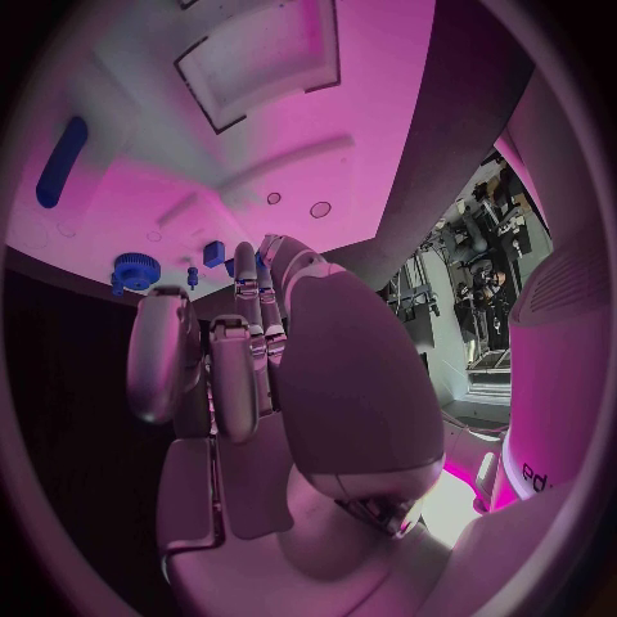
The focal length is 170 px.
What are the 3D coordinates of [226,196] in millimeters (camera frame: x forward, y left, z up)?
(121, 63, 73)

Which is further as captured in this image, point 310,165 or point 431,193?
point 431,193

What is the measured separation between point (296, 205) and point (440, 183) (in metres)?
0.183

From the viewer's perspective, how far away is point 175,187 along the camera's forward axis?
0.322ft

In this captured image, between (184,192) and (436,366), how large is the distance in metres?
3.544

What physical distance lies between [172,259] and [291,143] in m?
0.171

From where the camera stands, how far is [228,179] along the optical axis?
112mm

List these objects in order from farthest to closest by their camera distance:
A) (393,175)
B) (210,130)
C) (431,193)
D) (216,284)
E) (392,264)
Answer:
(392,264) → (216,284) → (431,193) → (393,175) → (210,130)

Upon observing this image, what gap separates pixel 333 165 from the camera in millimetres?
118

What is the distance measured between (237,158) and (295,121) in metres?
0.045

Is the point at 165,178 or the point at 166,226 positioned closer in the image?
the point at 165,178

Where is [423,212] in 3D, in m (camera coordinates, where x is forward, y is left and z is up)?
(0.210, -0.180, 0.115)

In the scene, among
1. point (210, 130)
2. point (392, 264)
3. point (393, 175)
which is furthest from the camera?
point (392, 264)

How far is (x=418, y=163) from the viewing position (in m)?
0.130

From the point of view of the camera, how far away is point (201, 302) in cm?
32.7

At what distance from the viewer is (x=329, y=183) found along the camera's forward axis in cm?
13.6

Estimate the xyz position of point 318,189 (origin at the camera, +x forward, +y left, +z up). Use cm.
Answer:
(13.9, -1.2, 8.4)

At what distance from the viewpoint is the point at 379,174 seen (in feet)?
0.452

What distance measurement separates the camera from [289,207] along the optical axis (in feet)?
0.502

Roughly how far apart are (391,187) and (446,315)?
333.0cm

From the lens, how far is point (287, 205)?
0.148 meters

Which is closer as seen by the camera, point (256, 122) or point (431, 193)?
point (256, 122)

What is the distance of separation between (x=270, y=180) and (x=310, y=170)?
3.2cm
